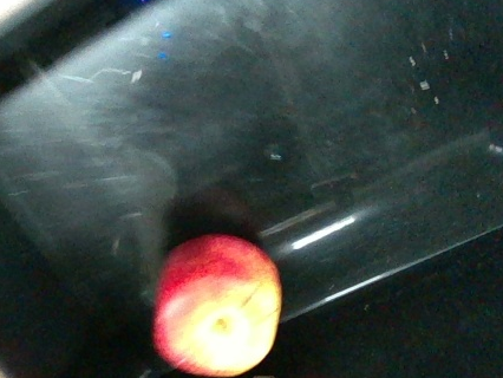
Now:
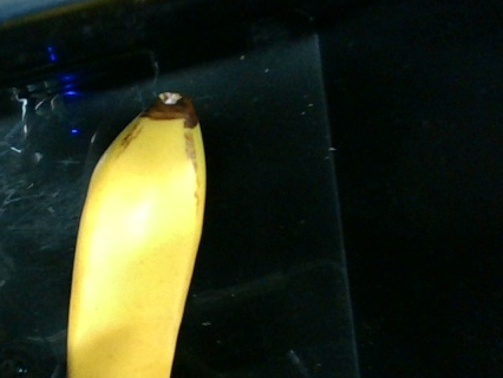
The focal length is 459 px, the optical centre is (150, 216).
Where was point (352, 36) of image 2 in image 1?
out of view
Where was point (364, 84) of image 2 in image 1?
out of view
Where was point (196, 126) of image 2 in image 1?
out of view
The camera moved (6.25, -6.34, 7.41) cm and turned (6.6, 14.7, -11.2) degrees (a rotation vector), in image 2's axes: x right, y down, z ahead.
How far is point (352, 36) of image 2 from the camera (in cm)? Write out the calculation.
Match in image 1: out of view, so can't triangulate
Estimated depth: about 15.8 cm
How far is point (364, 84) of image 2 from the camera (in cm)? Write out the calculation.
Match in image 1: out of view, so can't triangulate
Estimated depth: about 15.9 cm
